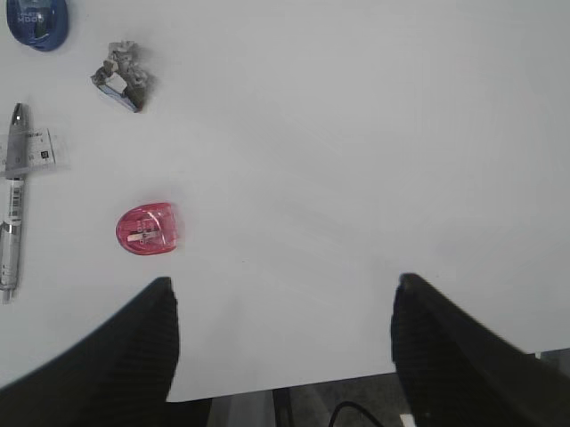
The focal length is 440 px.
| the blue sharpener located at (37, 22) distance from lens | 30.4 centimetres |
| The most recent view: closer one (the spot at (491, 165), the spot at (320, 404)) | the spot at (491, 165) |
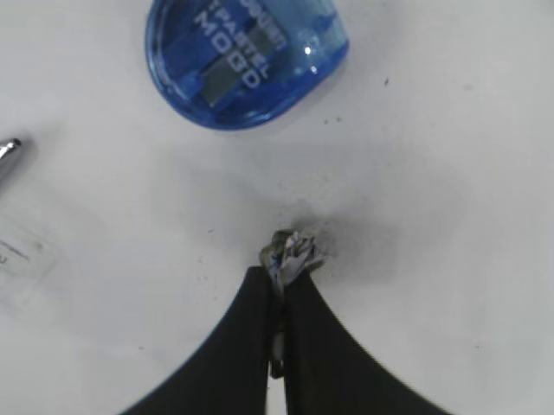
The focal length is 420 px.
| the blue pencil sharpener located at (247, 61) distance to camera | 8.7 centimetres |
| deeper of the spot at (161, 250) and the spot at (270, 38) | the spot at (161, 250) |
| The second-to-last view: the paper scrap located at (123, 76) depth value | 30.5 centimetres |
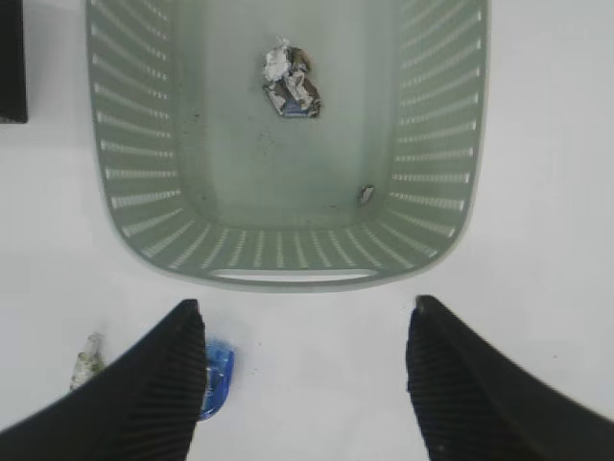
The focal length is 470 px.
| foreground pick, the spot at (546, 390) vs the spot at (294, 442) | the spot at (546, 390) |
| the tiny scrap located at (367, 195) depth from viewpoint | 27.8 centimetres |
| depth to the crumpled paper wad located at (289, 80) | 25.6 centimetres |
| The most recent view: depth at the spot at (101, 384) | 7.9 centimetres |
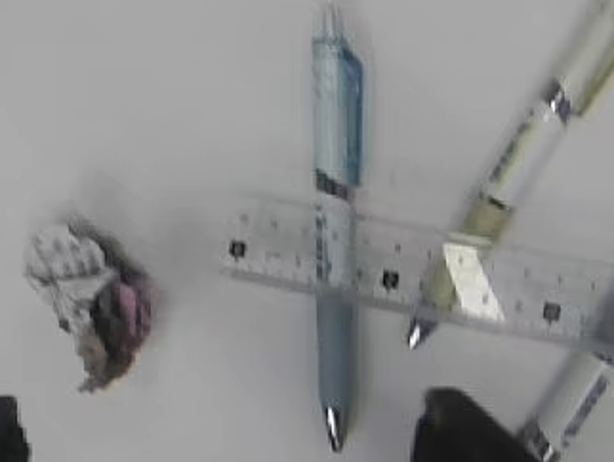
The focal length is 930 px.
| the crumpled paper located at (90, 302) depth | 29.6 centimetres |
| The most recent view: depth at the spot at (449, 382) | 31.8 centimetres |
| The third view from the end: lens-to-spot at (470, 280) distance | 12.9 centimetres |
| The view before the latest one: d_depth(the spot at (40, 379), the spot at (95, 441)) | 20.4 centimetres |
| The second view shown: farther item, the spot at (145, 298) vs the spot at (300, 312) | the spot at (145, 298) |
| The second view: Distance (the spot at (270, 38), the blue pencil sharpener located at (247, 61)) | 0.7 centimetres |
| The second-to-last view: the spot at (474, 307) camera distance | 28.6 centimetres |
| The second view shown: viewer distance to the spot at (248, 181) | 11.6 centimetres |
